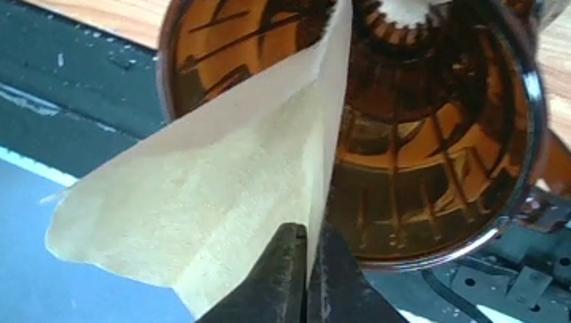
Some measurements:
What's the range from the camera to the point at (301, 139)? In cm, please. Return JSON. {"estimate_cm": 13.7}
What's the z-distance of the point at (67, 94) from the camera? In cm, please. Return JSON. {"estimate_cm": 44.1}
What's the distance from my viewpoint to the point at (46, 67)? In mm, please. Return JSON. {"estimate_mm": 436}
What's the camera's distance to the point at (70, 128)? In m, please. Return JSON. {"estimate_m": 0.454}
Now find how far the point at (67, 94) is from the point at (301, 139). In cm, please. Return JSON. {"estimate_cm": 33.8}
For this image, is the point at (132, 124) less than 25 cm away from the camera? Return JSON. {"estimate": false}
